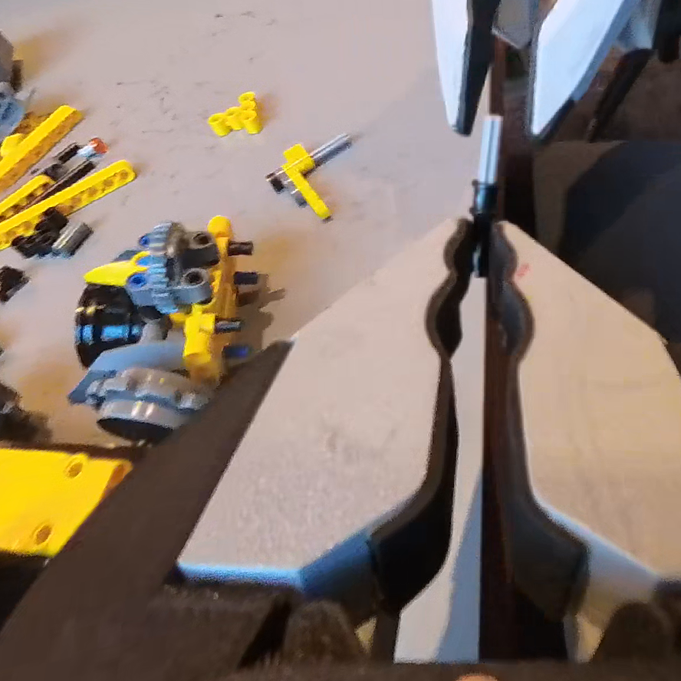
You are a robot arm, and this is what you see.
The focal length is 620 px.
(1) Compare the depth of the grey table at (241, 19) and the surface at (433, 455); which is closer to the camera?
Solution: The surface at (433, 455).
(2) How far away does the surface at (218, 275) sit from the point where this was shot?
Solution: 22 centimetres.
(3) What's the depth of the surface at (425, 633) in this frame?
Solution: 16 centimetres.
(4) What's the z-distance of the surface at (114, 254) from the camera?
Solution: 30 centimetres.
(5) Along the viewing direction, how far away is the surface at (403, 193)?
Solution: 25 centimetres.
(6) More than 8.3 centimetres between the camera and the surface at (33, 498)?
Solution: Yes.
